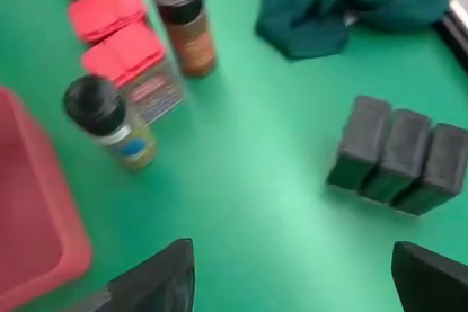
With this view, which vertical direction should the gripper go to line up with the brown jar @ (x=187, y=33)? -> up
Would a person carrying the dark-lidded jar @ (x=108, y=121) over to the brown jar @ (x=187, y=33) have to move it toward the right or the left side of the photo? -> right
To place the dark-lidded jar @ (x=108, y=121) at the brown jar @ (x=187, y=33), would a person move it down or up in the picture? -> up
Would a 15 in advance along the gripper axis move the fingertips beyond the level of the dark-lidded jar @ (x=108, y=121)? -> yes
